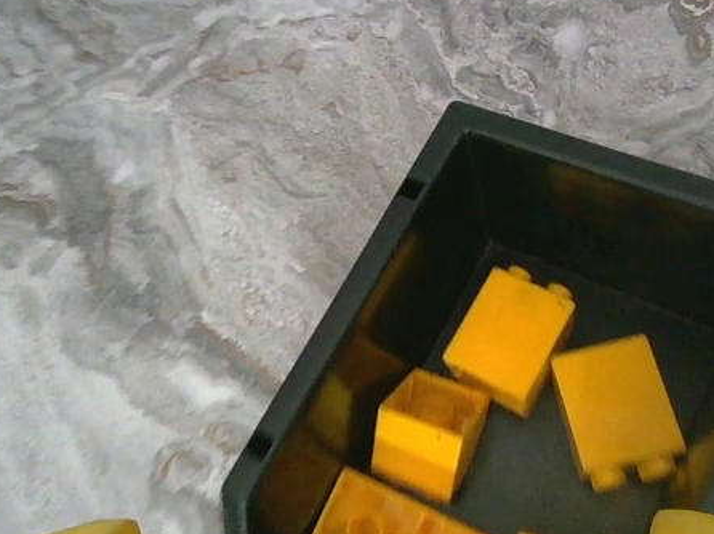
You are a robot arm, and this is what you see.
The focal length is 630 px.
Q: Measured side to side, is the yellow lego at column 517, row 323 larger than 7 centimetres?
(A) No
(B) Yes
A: (A) No
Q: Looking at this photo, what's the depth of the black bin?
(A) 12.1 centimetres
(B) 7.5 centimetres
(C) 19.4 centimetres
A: (C) 19.4 centimetres
